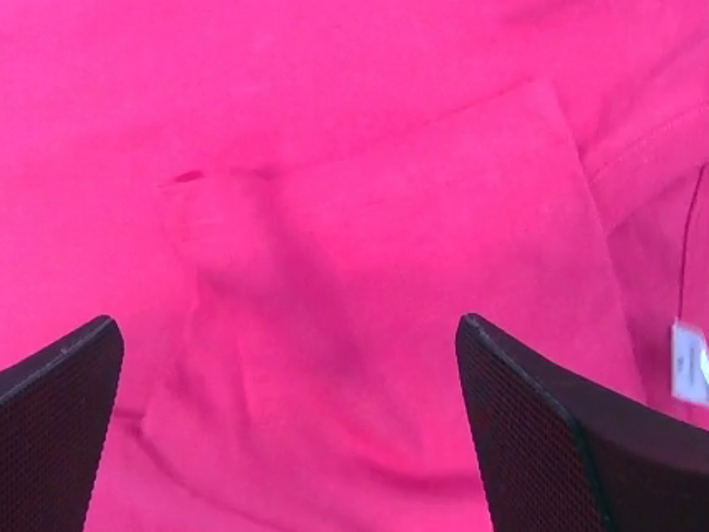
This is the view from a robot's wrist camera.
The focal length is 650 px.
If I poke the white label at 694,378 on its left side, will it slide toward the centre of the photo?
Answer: no
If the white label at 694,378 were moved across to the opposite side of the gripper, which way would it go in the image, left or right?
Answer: left
